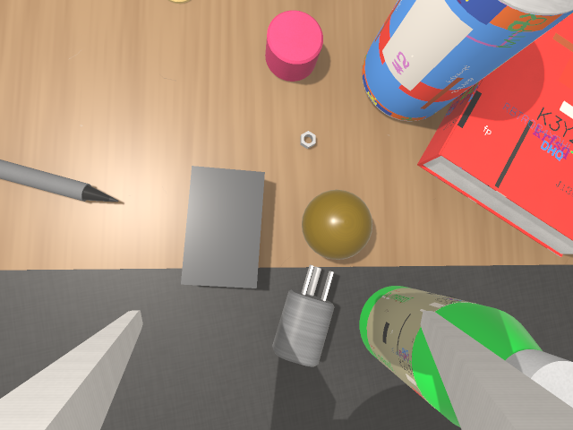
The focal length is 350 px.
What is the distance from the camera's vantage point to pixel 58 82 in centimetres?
22.8

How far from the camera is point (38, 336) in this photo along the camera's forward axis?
0.698ft

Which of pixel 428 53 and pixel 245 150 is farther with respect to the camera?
pixel 245 150

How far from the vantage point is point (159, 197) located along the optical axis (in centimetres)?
22.8

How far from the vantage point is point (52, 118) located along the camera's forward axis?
0.226 m

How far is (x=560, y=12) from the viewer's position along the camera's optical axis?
0.135 metres

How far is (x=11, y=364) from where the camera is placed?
21.0 centimetres

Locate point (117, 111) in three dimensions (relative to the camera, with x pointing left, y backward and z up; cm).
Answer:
(11.0, -23.0, 6.8)

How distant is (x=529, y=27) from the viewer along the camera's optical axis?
143mm

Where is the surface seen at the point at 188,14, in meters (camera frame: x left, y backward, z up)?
(0.067, -0.242, 0.137)

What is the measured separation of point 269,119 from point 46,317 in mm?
187

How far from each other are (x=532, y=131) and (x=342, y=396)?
21.0 cm

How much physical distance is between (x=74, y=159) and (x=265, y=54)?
142 millimetres

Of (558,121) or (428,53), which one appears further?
(558,121)

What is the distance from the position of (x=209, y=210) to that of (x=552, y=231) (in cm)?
22.2

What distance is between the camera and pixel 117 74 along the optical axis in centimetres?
23.3

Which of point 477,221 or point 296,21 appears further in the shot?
point 477,221
